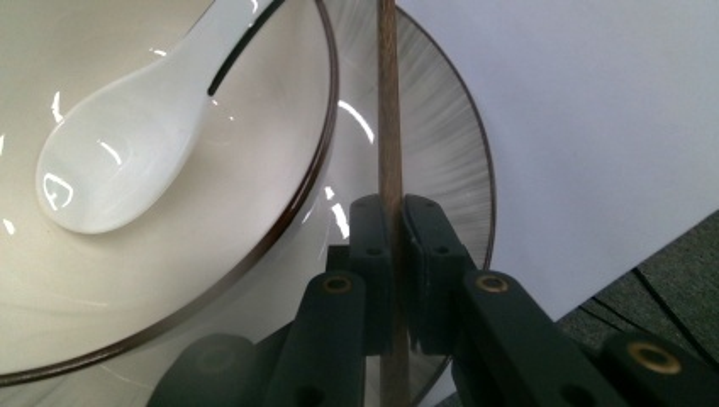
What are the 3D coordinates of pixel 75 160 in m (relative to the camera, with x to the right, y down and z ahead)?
(-0.086, -0.013, 0.110)

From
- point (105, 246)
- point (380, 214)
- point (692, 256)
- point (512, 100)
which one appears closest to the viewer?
point (380, 214)

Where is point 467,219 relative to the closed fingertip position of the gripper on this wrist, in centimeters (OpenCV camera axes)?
(2.9, -0.1, 1.7)

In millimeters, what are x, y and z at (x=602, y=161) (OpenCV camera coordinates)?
(107, -18, 161)

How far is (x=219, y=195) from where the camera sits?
0.126m

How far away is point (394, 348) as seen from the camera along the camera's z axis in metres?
0.086

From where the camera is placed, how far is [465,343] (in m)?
0.071

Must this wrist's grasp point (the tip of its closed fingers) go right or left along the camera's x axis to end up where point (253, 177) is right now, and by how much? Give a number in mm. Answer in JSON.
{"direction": "left", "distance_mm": 46}

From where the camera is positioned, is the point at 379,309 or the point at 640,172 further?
the point at 640,172

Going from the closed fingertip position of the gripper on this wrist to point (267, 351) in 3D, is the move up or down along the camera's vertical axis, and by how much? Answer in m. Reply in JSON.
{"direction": "down", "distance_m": 0.018}

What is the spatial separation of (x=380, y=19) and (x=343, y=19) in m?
0.020

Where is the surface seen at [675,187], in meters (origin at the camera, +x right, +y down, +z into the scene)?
(0.139, -0.007, 0.160)

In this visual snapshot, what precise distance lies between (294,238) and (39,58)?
9.2cm

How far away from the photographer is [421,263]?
0.250 feet

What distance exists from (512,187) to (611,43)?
0.311 feet

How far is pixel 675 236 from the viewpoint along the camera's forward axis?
154mm

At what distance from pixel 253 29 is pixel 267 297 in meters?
0.084

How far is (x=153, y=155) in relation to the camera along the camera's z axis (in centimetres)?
10.7

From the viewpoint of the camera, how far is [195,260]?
12.0cm

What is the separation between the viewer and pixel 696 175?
0.162 metres

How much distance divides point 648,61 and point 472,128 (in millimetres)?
122

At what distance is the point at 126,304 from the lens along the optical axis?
0.114 metres

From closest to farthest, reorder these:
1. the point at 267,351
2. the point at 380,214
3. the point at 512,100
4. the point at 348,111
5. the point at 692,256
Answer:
the point at 267,351 < the point at 380,214 < the point at 348,111 < the point at 512,100 < the point at 692,256

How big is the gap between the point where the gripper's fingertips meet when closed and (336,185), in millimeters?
34

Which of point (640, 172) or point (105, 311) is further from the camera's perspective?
point (640, 172)

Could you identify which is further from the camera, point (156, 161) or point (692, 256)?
point (692, 256)

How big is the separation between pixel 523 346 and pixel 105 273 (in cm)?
11.9
